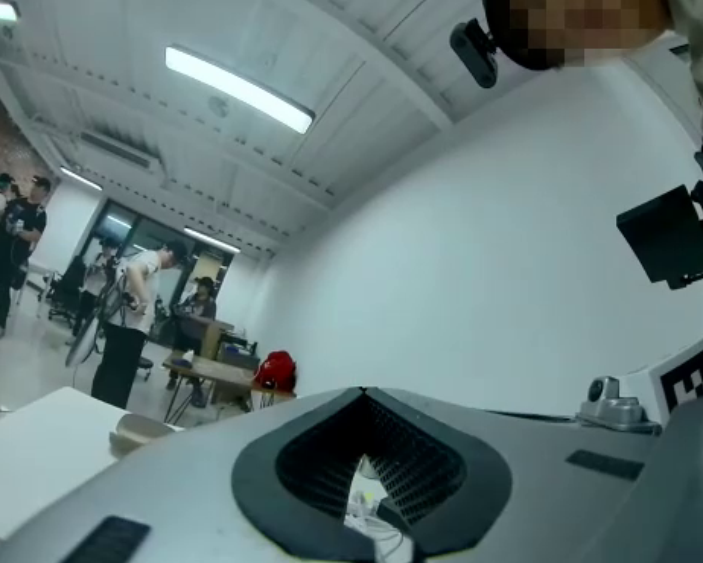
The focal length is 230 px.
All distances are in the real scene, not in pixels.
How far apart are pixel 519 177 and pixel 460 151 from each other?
527 millimetres

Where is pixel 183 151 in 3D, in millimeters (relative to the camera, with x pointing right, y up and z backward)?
(-2292, 1746, -2482)

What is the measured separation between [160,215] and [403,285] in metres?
5.42

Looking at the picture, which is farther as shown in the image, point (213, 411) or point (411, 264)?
point (213, 411)

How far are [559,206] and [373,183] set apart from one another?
1.68m

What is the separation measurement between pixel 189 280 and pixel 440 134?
5251 millimetres

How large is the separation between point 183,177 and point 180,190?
0.33 metres

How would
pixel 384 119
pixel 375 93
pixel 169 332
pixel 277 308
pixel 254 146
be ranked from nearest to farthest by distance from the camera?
1. pixel 375 93
2. pixel 384 119
3. pixel 254 146
4. pixel 277 308
5. pixel 169 332

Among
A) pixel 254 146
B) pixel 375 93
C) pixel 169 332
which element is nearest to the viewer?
pixel 375 93

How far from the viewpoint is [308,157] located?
7.442 ft

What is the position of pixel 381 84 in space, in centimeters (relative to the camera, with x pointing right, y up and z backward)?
(20.5, 144.4, -136.2)

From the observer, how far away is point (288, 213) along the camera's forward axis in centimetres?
351.2

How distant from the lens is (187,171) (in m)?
2.90

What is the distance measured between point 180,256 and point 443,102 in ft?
7.13

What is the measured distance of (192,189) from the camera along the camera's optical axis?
3.38 metres

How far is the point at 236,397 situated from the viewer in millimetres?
2876

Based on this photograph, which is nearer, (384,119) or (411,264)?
(411,264)

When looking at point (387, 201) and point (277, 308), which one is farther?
point (277, 308)

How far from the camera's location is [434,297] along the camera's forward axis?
999 mm

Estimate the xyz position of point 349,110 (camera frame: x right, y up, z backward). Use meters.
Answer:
(-0.029, 1.410, -1.631)

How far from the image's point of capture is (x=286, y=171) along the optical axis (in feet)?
8.15

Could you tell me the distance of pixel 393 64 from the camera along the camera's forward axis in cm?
104.6

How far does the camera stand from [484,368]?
692mm
